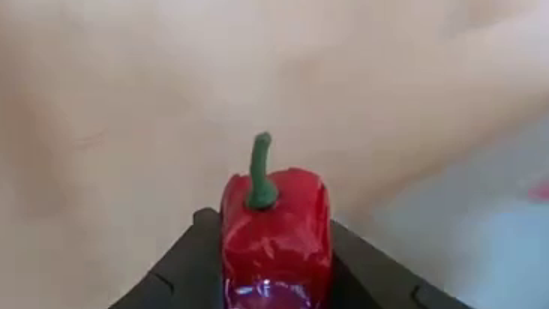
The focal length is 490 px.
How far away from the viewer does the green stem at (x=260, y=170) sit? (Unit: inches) roughly 3.4 inches
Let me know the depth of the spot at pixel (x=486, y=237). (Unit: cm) roughly 26.5 centimetres
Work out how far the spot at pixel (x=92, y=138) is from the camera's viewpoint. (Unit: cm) roughly 18.2 centimetres
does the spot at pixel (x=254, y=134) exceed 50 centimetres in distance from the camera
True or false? false
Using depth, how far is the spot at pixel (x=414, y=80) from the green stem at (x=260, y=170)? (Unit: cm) roughly 16.1 centimetres
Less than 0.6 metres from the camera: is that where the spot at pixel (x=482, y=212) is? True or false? true
